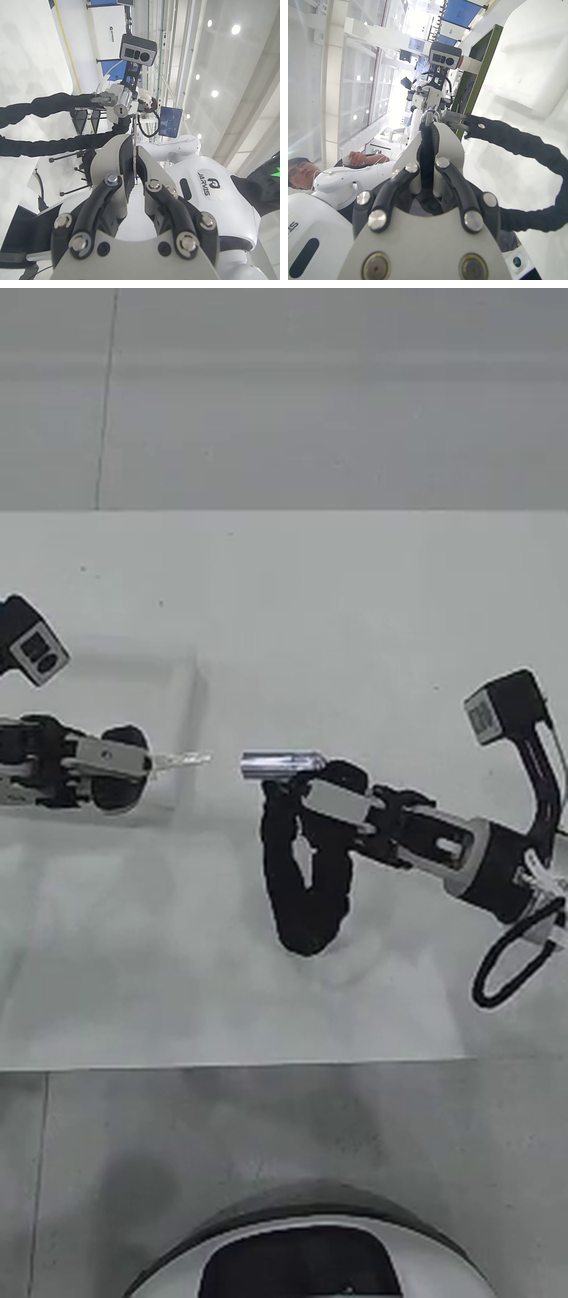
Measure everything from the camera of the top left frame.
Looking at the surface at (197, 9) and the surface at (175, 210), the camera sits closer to the surface at (175, 210).
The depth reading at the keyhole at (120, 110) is 0.5 ft.
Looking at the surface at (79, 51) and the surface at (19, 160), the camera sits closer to the surface at (19, 160).
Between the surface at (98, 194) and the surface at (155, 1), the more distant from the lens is the surface at (155, 1).
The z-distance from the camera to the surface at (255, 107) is 12.4 ft.
